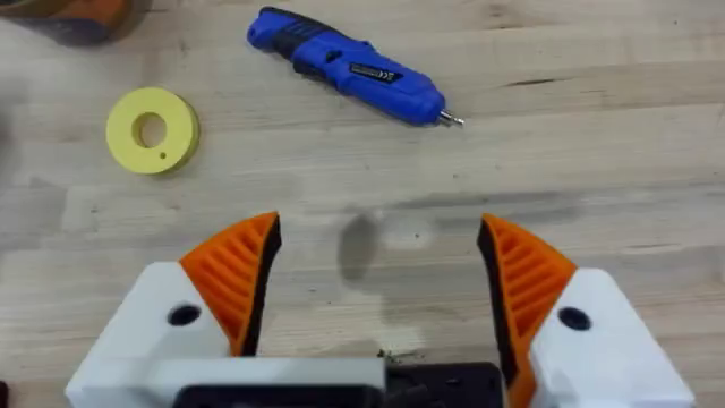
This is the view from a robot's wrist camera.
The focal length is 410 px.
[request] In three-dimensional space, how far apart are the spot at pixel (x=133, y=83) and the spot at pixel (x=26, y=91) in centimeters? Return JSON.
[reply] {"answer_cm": 11.7}
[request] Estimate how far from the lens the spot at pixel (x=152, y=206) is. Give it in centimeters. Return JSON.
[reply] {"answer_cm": 43.3}
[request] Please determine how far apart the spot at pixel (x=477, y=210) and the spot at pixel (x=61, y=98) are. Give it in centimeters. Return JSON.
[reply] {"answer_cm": 45.5}
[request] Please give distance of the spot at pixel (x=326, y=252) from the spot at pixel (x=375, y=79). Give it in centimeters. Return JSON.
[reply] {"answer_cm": 17.8}
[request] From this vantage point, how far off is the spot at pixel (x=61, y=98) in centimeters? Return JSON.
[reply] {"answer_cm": 44.2}
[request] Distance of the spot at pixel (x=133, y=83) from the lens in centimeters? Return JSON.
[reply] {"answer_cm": 44.0}
